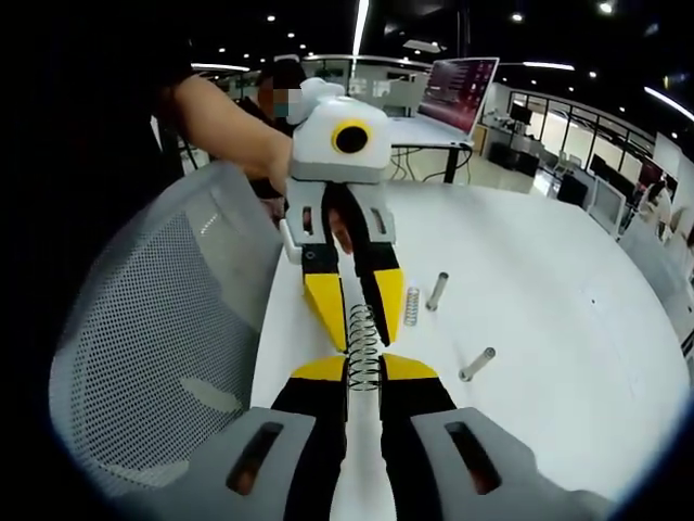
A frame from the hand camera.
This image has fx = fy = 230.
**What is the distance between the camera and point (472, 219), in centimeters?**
46.7

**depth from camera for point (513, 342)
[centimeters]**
23.0

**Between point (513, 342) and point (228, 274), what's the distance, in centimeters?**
36.7

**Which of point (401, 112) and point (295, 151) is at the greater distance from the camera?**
point (401, 112)

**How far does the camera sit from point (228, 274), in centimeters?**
24.7

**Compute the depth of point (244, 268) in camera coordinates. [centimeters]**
27.8

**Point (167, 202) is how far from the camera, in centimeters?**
18.3

